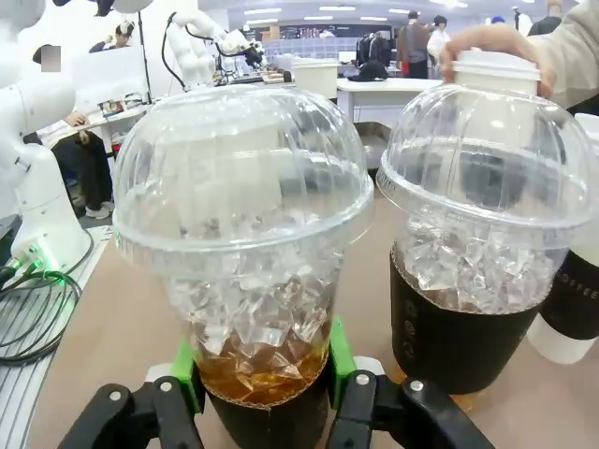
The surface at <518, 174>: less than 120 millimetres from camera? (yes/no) yes
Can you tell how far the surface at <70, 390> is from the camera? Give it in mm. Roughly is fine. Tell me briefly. Approximately 197 millimetres.
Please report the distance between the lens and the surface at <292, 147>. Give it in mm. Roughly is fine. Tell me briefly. Roughly 80 millimetres from the viewpoint.
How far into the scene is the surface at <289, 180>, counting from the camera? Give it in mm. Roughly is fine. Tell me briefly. 79 millimetres, roughly.
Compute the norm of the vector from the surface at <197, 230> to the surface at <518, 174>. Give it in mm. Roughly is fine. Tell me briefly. approx 90 millimetres
